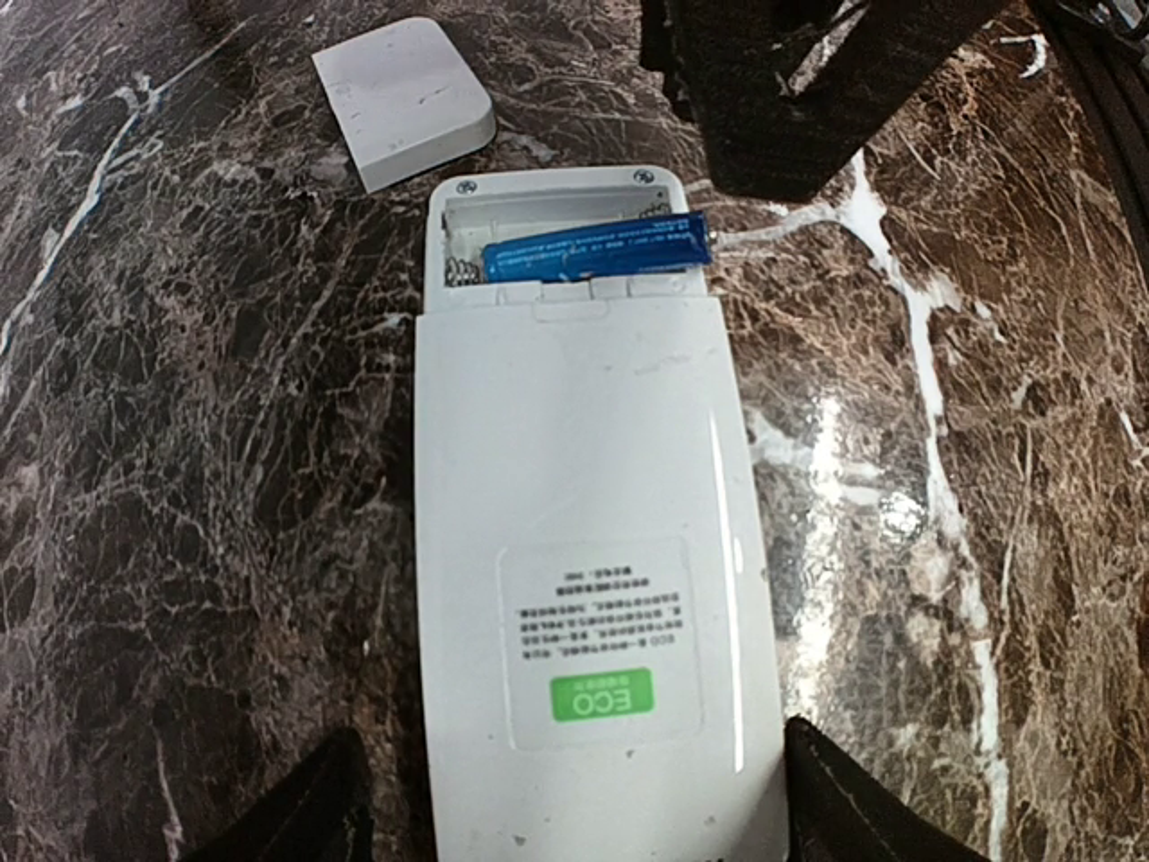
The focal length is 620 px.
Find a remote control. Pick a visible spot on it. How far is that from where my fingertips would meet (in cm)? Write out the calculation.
Where the fingertips would meet: at (574, 759), depth ≈ 9.2 cm
Remote control: at (593, 539), depth ≈ 9.1 cm
Ahead = object depth − fingertip depth = 9.1 − 9.2 = -0.1 cm
Right of the fingertips ≈ 0.3 cm
Down from the fingertips ≈ -3.8 cm
Distance = √(ahead² + right² + down²) = √((-0.1)² + 0.3² + (-3.8)²) = 3.8 cm
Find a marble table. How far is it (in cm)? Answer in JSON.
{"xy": [180, 449], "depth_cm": 11.4}
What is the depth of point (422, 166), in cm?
13.4
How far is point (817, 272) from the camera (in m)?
0.127
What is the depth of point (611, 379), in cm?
10.0
